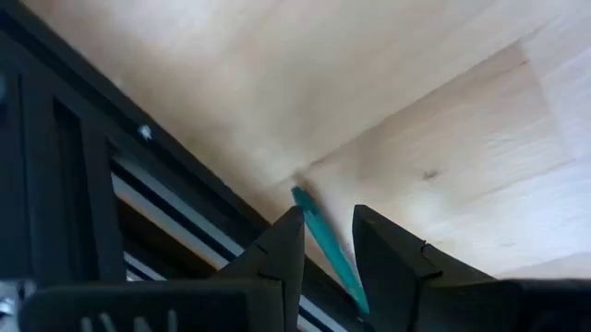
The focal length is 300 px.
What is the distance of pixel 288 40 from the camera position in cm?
9.0

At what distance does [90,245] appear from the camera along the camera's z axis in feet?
0.273

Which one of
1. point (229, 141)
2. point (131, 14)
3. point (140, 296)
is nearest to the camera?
point (140, 296)

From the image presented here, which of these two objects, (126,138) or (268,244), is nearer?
(268,244)

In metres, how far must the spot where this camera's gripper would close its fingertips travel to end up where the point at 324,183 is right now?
0.018

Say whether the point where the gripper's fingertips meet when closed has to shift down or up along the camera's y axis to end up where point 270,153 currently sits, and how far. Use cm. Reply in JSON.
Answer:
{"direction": "up", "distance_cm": 2.5}

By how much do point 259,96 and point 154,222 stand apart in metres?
0.072

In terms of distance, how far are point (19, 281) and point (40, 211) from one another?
1.7cm

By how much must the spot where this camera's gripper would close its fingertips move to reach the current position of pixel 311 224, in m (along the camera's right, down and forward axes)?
(-0.004, 0.005, 0.022)

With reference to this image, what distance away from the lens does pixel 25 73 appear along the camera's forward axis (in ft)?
0.292

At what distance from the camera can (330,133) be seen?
10.7 centimetres

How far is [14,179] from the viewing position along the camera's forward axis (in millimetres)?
78

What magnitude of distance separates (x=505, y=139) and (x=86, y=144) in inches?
5.28

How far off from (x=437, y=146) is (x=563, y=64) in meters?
0.039

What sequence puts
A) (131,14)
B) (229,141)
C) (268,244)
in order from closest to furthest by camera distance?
(268,244) → (131,14) → (229,141)

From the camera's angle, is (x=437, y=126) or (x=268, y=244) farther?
(x=437, y=126)

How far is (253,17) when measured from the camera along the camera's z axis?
0.088 meters

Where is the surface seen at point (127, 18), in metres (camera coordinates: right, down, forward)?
(-0.054, -0.048, 0.094)

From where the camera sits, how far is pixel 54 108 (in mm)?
92

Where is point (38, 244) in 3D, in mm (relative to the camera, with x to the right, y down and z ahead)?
(-65, 19, 74)

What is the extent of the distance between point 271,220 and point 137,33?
9.1 centimetres

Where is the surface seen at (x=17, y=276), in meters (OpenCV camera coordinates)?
(-0.066, 0.025, 0.070)

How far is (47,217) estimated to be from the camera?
0.078 meters

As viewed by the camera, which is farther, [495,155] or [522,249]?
[522,249]

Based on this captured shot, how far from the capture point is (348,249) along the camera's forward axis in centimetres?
14.3

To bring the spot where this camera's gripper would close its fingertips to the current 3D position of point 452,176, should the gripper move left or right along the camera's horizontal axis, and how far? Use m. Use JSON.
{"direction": "right", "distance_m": 0.046}

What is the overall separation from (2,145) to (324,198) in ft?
0.339
